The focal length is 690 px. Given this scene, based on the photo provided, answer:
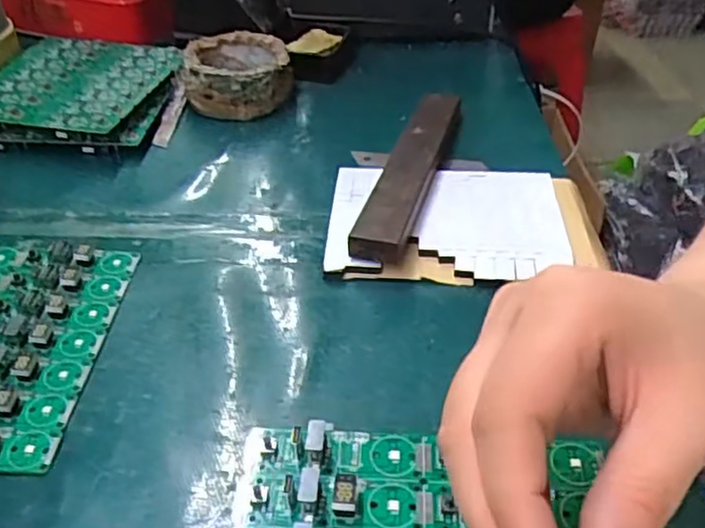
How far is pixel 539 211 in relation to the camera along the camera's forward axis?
0.434 meters

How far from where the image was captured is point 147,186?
1.525ft

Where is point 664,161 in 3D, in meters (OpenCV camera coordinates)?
(0.516, -0.169, 1.136)

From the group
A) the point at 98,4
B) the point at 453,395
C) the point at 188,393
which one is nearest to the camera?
the point at 453,395

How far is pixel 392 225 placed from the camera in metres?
0.394

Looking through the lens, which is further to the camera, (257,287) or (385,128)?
(385,128)

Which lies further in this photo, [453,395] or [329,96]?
[329,96]

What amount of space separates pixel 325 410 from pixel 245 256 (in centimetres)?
12.7

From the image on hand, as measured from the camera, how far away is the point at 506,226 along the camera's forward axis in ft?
1.364

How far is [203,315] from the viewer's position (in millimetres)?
368

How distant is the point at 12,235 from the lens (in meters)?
0.422

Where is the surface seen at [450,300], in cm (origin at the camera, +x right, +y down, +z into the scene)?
(5.4, 2.0, 37.9)

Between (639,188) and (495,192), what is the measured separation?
854 mm

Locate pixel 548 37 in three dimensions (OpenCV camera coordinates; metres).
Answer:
(0.418, -0.485, 1.464)

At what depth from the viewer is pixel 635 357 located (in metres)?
0.175

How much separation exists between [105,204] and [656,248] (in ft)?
3.155

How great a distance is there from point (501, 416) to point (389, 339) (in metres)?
0.194

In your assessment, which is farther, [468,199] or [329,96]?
[329,96]

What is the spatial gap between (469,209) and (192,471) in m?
0.234

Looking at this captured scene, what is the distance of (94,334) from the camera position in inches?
14.02

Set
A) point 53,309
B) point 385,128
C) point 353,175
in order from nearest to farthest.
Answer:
point 53,309, point 353,175, point 385,128

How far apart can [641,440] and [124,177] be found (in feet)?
1.294

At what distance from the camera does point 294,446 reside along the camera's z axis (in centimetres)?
26.8
